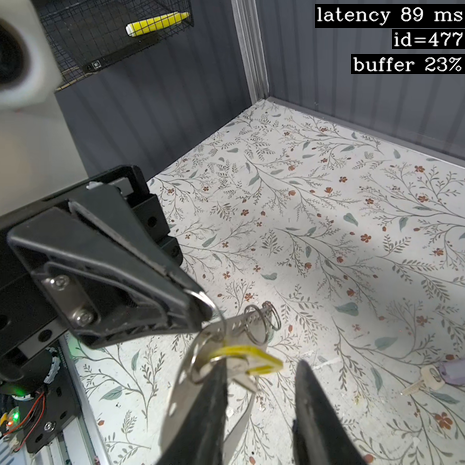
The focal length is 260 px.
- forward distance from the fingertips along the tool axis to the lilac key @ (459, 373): 6 inches
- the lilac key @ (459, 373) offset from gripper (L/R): 9 inches to the right
